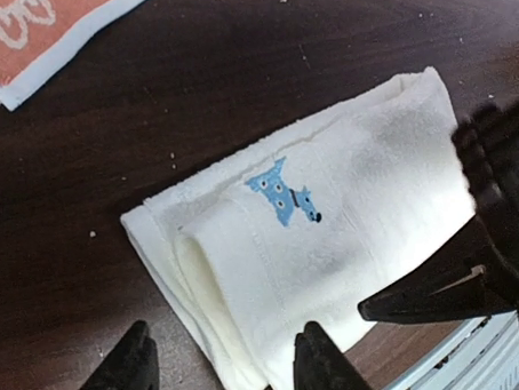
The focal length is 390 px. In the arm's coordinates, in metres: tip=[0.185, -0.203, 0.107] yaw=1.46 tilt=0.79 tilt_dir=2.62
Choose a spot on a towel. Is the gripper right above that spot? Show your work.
Towel: pixel (272, 243)
Going straight down, the gripper lands at: (151, 295)
Gap right in the image ≈ 0.057 m
Gap up in the image ≈ 0.028 m
Image right, in the arm's axes = (cos(yaw), sin(yaw)) = (cos(1.46), sin(1.46)) = (0.111, 0.994)
Image up, in the arm's axes = (-sin(yaw), cos(yaw)) = (-0.994, 0.111)
Move = gap right × image right + gap up × image up = 0.057 × (0.111, 0.994) + 0.028 × (-0.994, 0.111) = (-0.022, 0.060) m
Target = tip + move = (0.185, -0.203) + (-0.022, 0.060) = (0.163, -0.143) m
Length of the move = √((-0.022)² + 0.060²) = 0.064 m
Lined up (within 0.02 m)? 0.064 ≥ 0.02, so no
